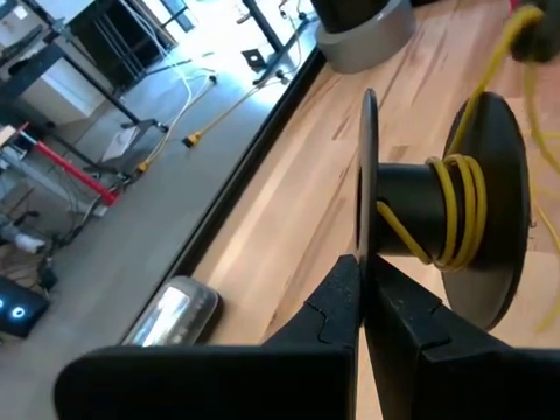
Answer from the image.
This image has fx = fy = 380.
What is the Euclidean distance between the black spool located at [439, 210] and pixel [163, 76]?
435.0 centimetres
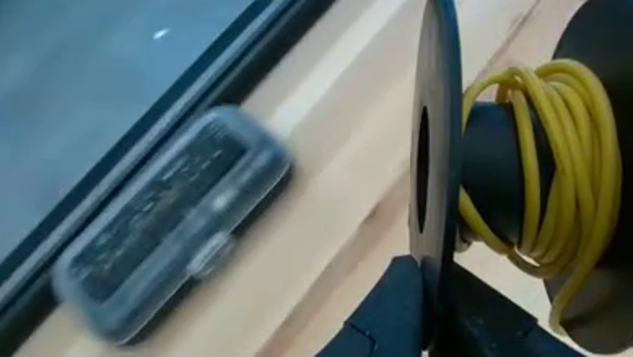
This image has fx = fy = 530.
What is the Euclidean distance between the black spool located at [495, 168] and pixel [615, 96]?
2.7 centimetres
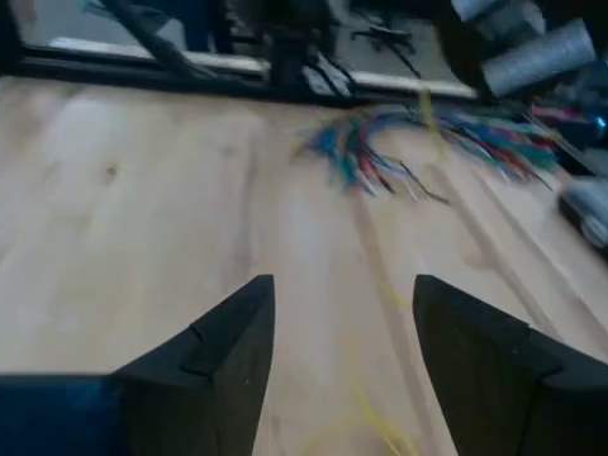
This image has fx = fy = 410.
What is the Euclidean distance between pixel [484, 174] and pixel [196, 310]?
37.9 centimetres
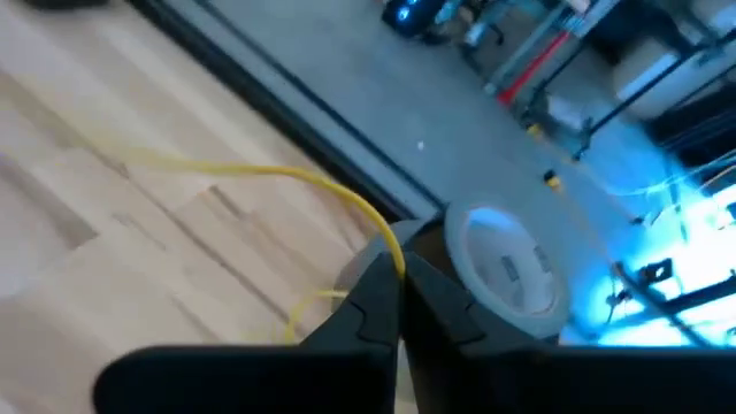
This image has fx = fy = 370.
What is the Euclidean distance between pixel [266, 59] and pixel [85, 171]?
158.0 centimetres
